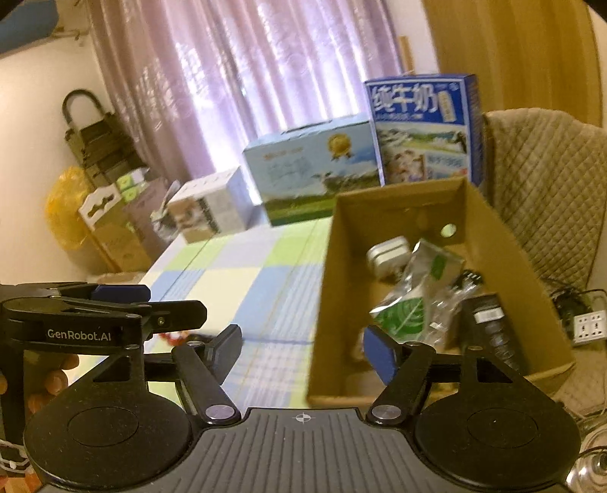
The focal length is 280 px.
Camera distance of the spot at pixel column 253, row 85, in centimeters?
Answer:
approximately 127.7 centimeters
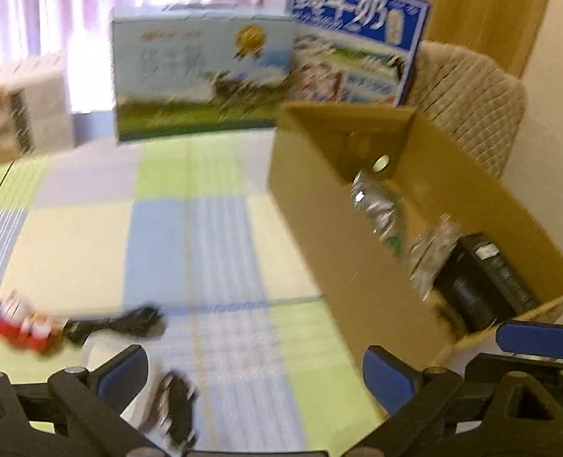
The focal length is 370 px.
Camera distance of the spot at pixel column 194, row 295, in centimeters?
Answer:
approximately 35.9 centimeters
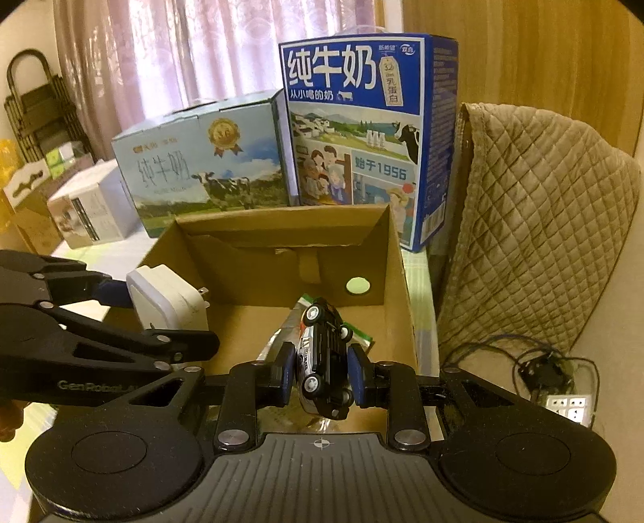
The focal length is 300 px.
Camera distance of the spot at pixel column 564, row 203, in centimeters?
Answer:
approximately 37.8 centimeters
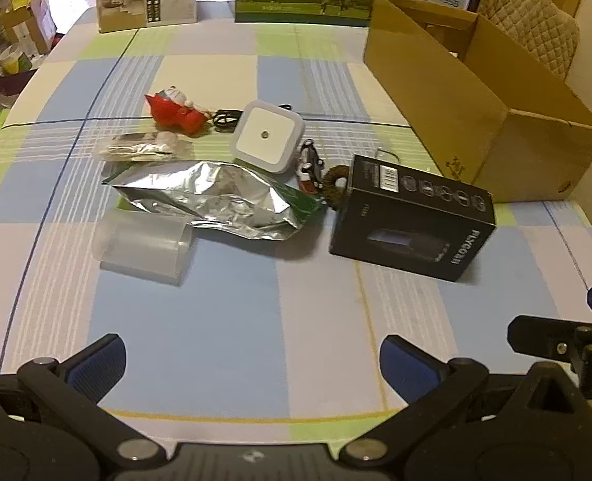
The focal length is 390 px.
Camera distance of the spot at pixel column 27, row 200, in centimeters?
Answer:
approximately 32.3 centimeters
